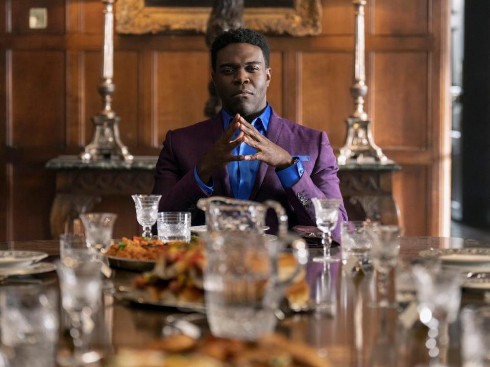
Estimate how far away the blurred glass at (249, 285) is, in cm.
165.8
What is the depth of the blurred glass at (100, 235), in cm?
231.5
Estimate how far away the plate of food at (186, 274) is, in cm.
202.8
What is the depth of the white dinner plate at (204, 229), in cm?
270.5
